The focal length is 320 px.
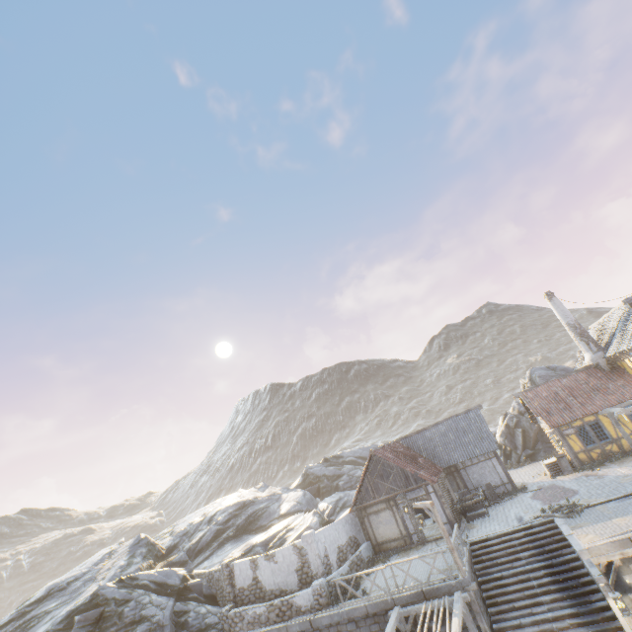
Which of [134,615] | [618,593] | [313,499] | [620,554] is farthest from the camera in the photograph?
[313,499]

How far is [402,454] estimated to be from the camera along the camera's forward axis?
916 inches

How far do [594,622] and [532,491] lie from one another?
32.0ft

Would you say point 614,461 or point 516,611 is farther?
point 614,461

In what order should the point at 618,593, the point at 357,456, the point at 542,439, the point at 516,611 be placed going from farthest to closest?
the point at 357,456, the point at 542,439, the point at 516,611, the point at 618,593

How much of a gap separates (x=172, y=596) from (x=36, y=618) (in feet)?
34.6

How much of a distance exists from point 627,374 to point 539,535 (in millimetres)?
14655

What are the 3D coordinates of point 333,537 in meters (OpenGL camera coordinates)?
(1.05, -13.46, -19.19)

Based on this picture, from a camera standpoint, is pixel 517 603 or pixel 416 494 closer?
pixel 517 603

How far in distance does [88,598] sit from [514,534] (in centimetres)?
2398

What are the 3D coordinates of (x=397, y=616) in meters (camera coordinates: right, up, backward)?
(3.41, -12.60, -13.24)

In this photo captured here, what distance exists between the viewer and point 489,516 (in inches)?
771

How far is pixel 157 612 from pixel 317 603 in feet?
30.0

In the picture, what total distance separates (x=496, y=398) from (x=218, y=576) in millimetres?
70402

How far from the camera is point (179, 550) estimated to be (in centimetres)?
2786

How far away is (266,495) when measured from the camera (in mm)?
34375

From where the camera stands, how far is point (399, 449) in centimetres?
2464

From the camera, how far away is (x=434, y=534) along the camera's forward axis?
802 inches

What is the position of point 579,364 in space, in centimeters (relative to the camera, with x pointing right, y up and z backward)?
(2437, -453, -2927)

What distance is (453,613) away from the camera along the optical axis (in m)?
11.8

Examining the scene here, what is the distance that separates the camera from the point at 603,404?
2172 centimetres

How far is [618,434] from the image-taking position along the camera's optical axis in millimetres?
21125

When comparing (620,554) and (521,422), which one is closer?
(620,554)
